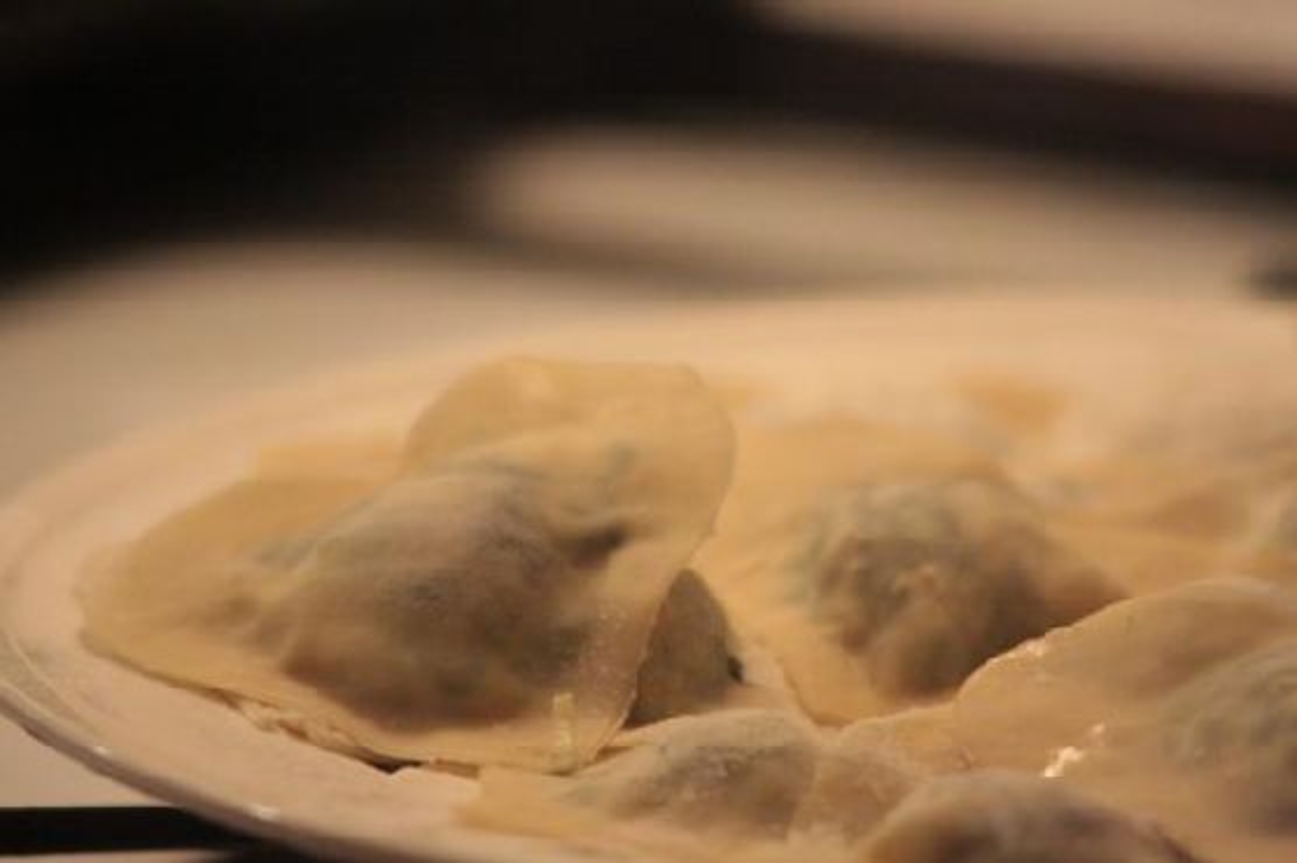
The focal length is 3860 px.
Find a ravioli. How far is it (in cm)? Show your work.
Position in the image: (451, 570)
Edges: (92, 644), (717, 504)
Apparent size = sqrt((717 - 92)^2 + (644 - 504)^2) = 640 px
Real size: about 7.5 cm
Depth = focal length * real size / apparent size = 3860 * 7.5 / 640 = 45.2 cm
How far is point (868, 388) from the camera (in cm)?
56.0
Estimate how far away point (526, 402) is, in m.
0.49
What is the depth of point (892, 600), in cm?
46.6
